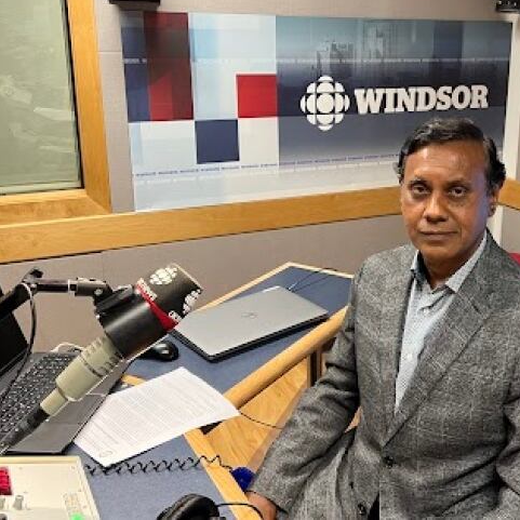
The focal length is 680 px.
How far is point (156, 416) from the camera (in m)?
1.461
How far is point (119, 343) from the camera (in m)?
0.990
